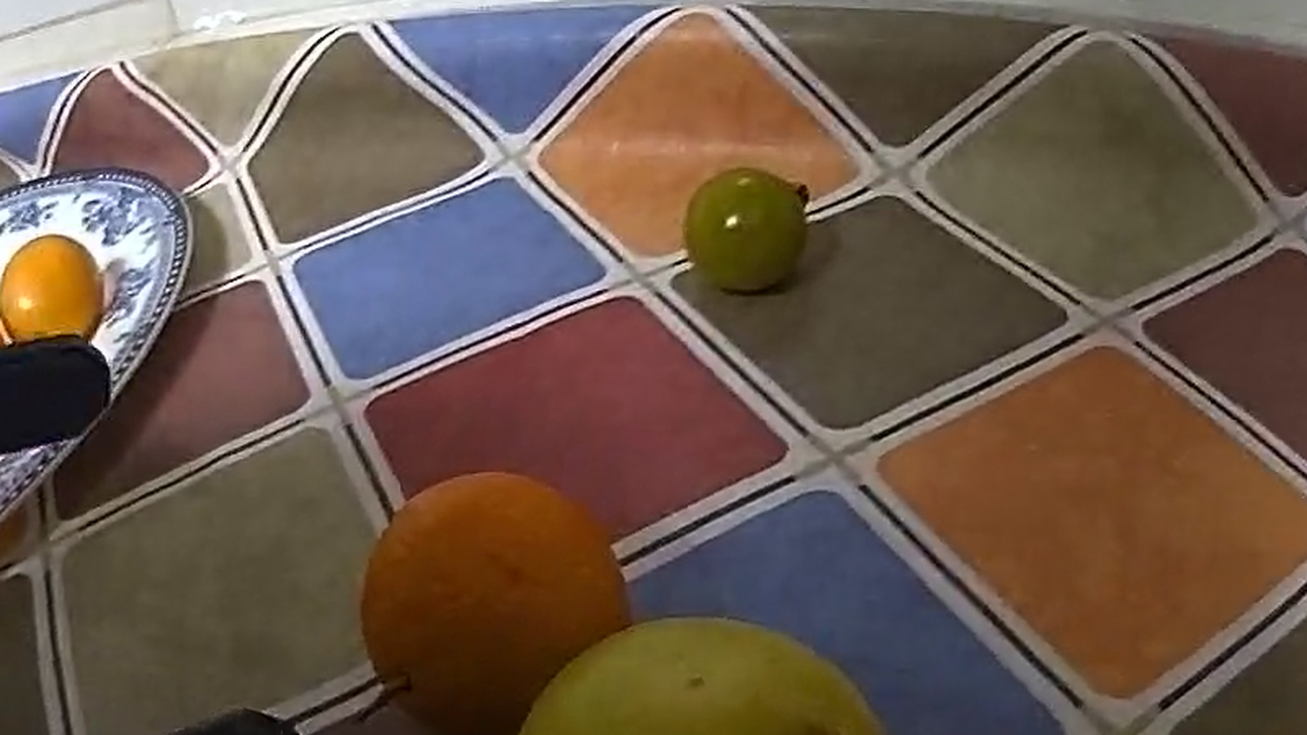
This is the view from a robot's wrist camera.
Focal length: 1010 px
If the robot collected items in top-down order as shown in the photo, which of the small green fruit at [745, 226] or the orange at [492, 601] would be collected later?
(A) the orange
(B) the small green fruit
(A)
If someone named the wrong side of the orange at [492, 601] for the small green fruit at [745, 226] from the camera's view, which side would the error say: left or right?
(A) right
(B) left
(B)
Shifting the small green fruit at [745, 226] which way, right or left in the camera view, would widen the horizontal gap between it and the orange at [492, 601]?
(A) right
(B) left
(A)
